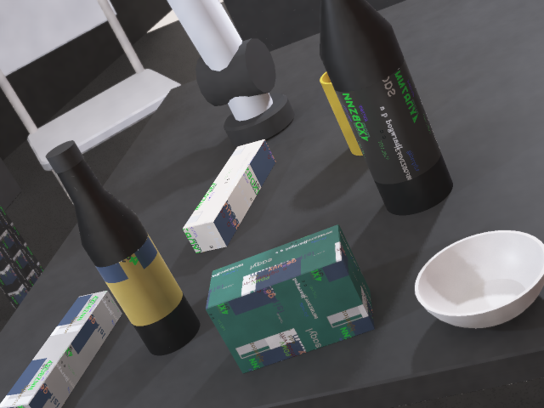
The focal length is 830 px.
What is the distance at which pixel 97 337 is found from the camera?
0.91m

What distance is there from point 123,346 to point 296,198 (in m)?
0.28

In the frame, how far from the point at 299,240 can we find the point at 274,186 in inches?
12.93

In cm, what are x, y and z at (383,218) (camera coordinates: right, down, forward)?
(11.9, 1.6, 88.7)

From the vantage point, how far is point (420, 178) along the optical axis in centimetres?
84.9

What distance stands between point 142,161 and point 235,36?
312 mm

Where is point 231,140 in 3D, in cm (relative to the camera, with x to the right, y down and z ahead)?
(-6.1, -9.6, 125.8)

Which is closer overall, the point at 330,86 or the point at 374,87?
the point at 374,87

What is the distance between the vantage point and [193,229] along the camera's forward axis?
0.99 m

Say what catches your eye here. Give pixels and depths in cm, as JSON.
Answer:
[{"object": "bottle", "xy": [126, 257], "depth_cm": 79.3}, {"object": "box", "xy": [290, 300], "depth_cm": 71.8}, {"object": "bowl", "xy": [483, 279], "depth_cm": 71.5}]

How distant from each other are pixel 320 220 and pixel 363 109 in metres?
0.17

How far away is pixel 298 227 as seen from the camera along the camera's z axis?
954 mm

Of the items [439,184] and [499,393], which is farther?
[499,393]

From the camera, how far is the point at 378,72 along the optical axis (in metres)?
0.80

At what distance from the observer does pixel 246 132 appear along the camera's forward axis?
1224mm

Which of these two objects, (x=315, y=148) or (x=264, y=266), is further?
(x=315, y=148)

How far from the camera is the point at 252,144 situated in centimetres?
113.1

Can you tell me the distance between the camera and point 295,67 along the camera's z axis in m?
1.48
